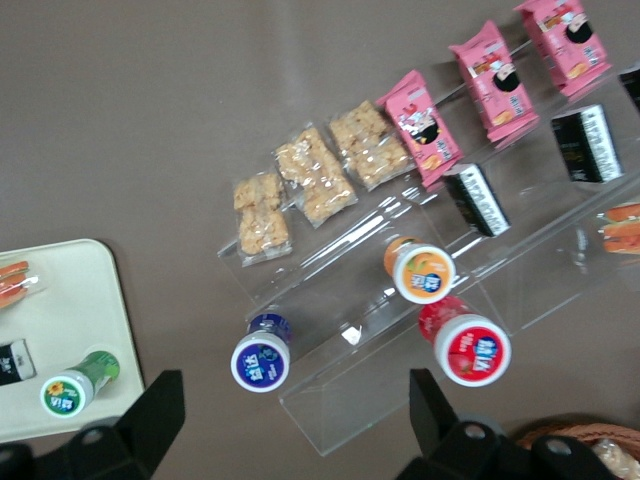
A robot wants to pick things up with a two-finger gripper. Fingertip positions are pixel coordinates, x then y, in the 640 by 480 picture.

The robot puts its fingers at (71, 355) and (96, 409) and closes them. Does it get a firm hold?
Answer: Yes

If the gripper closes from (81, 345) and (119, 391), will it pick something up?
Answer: No

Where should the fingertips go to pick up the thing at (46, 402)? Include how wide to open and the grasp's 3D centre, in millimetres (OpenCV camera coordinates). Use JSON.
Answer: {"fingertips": [[59, 362], [98, 406]], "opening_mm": 75, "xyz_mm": [-311, 183, 483]}

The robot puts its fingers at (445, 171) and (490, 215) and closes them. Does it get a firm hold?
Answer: No

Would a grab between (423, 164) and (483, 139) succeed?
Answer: No

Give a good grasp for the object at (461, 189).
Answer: [[442, 214], [502, 186]]

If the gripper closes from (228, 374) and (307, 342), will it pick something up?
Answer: Yes

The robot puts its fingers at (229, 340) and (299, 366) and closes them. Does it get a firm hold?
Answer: Yes

